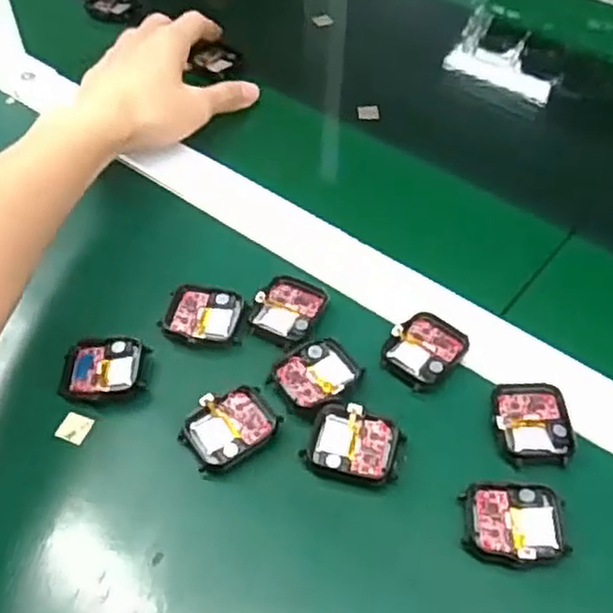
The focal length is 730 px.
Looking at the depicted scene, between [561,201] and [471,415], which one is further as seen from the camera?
[561,201]

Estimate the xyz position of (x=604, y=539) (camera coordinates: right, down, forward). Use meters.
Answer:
(0.138, 0.109, 0.342)

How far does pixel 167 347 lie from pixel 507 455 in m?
0.190

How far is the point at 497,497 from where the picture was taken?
0.351 metres

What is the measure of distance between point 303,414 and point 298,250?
128 millimetres

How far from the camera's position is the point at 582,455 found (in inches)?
14.46

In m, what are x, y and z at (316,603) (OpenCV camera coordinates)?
(0.005, 0.138, 0.339)

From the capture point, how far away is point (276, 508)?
1.172 ft

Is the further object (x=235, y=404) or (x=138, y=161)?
(x=138, y=161)

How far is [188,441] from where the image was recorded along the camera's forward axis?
375 mm

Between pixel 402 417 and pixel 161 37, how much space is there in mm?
314

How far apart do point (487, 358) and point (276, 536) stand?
0.495 ft

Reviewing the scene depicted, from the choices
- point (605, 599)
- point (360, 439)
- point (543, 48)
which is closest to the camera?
point (605, 599)

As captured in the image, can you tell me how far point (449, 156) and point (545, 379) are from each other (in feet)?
2.286

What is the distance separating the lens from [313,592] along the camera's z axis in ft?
1.117

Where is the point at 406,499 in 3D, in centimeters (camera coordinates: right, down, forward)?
(4.8, 9.4, 35.5)

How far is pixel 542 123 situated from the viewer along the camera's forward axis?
3.123 feet

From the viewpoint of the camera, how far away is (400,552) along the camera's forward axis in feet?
1.126

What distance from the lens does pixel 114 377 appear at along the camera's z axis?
0.394m

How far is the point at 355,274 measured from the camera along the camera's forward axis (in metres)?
0.451

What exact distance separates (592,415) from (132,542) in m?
0.239

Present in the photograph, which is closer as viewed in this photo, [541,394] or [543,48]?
[541,394]

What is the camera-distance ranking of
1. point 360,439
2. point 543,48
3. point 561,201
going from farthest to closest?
point 561,201
point 543,48
point 360,439
